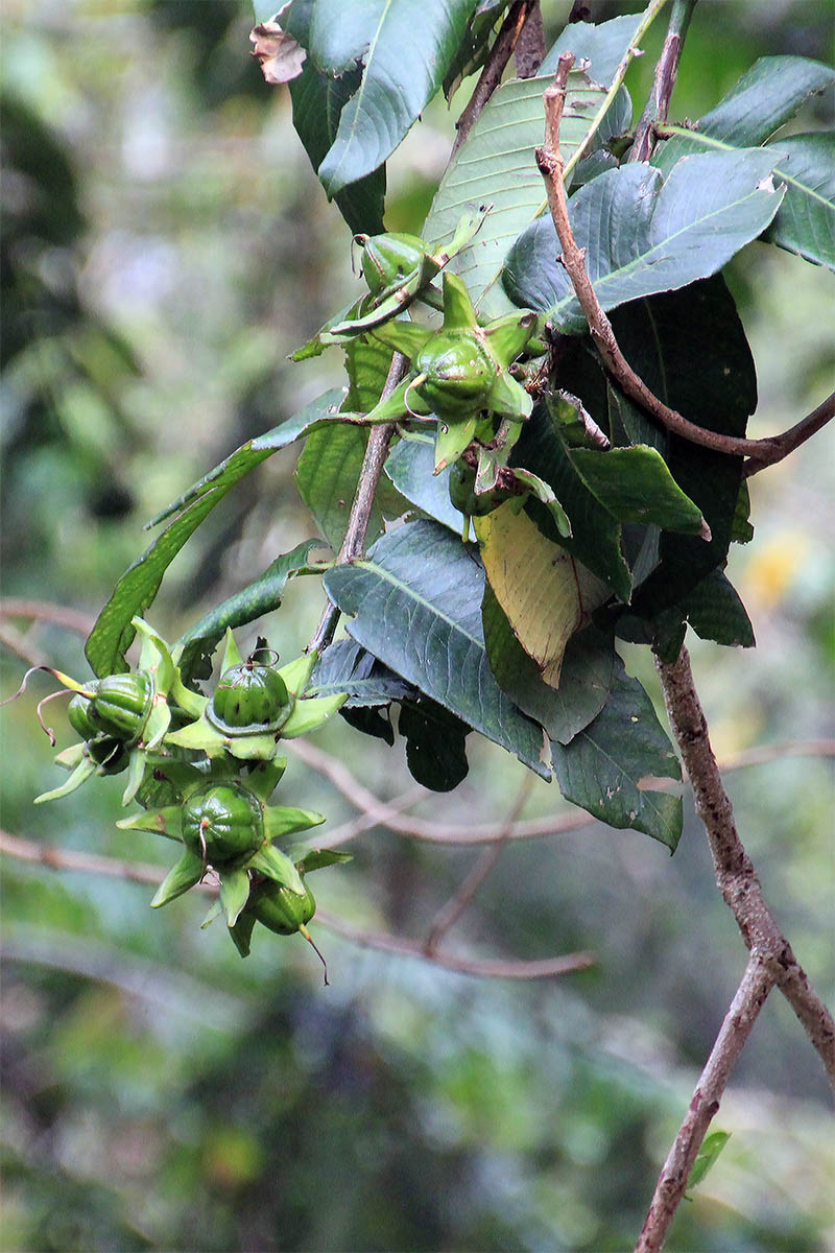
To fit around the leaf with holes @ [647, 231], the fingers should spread 4.0 cm.
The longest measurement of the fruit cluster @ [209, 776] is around 11.2 cm.
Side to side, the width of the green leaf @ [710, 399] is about 5.1 cm.
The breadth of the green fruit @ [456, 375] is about 2.5 cm.
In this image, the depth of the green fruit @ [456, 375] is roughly 49.2 cm.
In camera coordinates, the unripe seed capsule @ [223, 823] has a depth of 50.9 cm.
